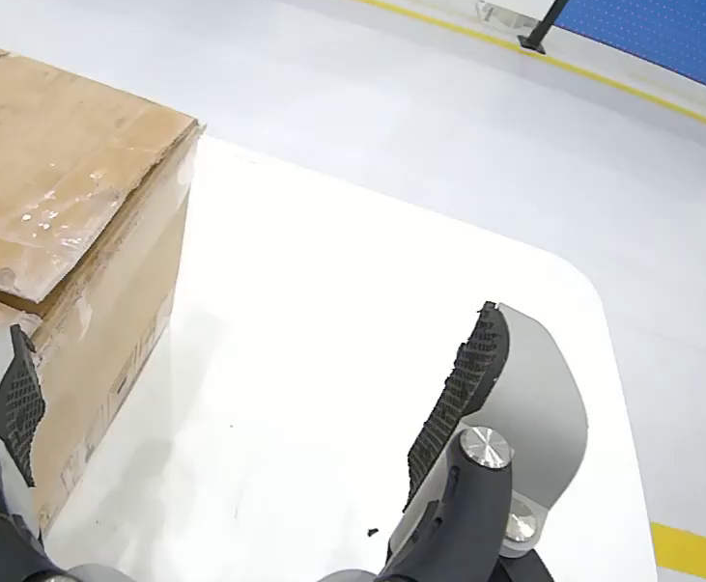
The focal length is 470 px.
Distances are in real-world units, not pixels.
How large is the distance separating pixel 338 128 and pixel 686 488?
1415 millimetres

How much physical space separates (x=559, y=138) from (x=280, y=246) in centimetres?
203.5

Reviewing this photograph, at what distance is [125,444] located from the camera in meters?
0.257

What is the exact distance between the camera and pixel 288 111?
1.616 meters

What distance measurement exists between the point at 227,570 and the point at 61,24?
1998mm

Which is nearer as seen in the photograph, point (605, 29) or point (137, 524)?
point (137, 524)

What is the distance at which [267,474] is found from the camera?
27.7 cm

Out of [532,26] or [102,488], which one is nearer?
[102,488]

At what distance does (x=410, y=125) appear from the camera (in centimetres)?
180.9

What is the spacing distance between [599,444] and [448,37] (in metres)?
2.446

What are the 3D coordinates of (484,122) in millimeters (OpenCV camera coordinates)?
(508, -674, 1994)

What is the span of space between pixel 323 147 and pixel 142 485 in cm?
143.8

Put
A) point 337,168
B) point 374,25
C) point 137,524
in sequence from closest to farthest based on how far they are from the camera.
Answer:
point 137,524
point 337,168
point 374,25

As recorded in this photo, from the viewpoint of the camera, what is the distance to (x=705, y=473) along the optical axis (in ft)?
4.273

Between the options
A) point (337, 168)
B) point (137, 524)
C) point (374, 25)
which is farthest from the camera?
point (374, 25)

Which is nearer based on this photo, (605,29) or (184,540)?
(184,540)

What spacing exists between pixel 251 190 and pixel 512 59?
8.079ft

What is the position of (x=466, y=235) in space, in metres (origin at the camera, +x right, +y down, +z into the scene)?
(0.105, -0.053, 0.483)

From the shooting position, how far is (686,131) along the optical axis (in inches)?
101.89

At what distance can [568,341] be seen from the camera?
0.446 metres

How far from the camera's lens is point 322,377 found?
0.331 m

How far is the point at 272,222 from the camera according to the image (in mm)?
403

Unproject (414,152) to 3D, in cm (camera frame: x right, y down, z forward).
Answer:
(20.0, -48.2, 171.1)
